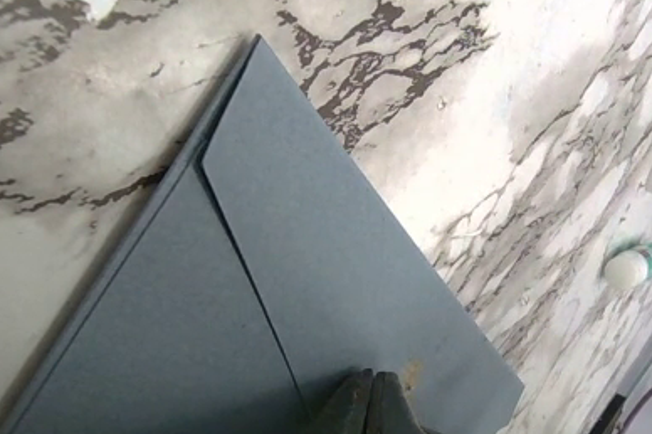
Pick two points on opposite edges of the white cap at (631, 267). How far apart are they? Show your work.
Real size ≈ 2.2 cm
Edge pixels: (606, 280), (646, 260)
Apparent size = √((646 − 606)² + (280 − 260)²) = 45 px
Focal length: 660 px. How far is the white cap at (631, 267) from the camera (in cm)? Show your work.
Distance from the camera = focal length × real size ÷ apparent size = 660 × 2.2 ÷ 45 = 32.3 cm
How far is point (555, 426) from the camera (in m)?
0.42
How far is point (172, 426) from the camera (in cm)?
10.4
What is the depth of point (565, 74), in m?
0.18
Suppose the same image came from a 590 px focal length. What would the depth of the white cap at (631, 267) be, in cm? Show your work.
Distance from the camera = focal length × real size ÷ apparent size = 590 × 2.2 ÷ 45 = 28.8 cm
